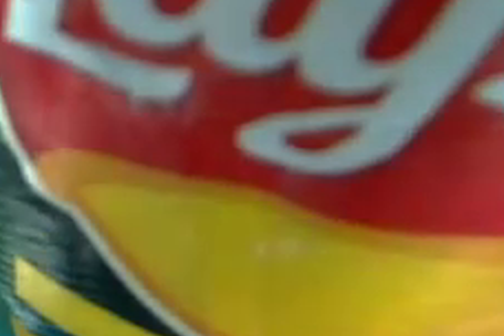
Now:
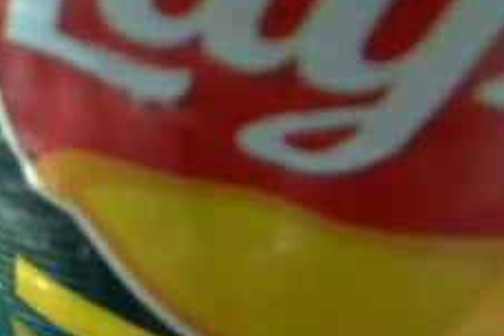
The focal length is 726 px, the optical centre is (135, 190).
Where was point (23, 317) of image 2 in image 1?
on the gripper
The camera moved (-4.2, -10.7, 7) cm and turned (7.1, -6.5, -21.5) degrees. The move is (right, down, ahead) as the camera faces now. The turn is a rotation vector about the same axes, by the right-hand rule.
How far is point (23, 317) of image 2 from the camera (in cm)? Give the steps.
Match in image 1: it moves with the camera, so can't triangulate
Depth ≈ 6.3 cm
